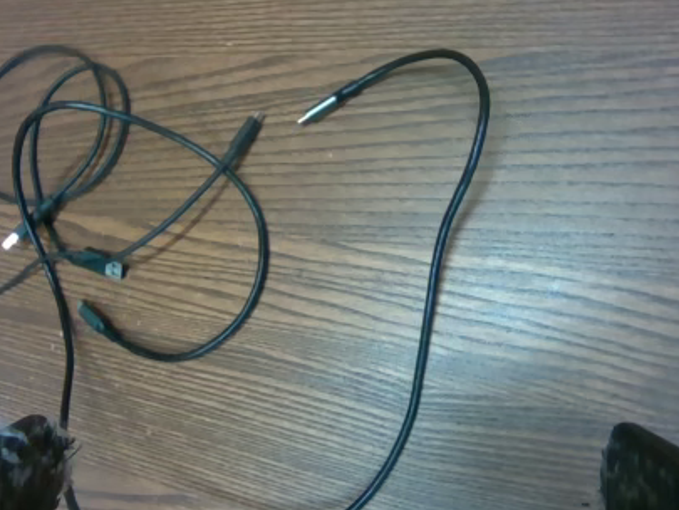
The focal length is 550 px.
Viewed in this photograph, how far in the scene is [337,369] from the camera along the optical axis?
1.020ft

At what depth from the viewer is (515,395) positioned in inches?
10.99

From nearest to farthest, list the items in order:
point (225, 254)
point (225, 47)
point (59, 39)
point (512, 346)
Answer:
point (512, 346), point (225, 254), point (225, 47), point (59, 39)

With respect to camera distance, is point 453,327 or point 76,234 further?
point 76,234

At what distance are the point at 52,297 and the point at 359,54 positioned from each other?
26.9cm

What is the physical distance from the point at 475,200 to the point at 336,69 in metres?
0.12

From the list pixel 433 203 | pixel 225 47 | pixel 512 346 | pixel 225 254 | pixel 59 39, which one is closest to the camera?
pixel 512 346

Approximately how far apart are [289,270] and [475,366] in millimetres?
121

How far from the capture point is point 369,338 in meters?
0.31

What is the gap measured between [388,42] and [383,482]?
10.09 inches

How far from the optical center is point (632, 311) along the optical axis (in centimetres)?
26.8

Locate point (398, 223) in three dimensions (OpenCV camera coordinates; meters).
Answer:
(0.034, -0.018, 0.313)

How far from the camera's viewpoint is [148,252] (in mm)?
364

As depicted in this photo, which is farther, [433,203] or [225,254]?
[225,254]

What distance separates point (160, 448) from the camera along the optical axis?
1.111 feet

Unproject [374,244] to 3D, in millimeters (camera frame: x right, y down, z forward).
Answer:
(20, -6, 316)

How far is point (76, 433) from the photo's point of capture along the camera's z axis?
1.179 ft

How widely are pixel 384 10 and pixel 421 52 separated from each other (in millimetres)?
42

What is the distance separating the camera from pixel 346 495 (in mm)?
298

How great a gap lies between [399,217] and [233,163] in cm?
11.8

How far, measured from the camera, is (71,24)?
422 mm

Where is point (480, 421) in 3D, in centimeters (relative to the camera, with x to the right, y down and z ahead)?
(7.3, 8.7, 28.2)

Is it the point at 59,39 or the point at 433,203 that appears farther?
the point at 59,39
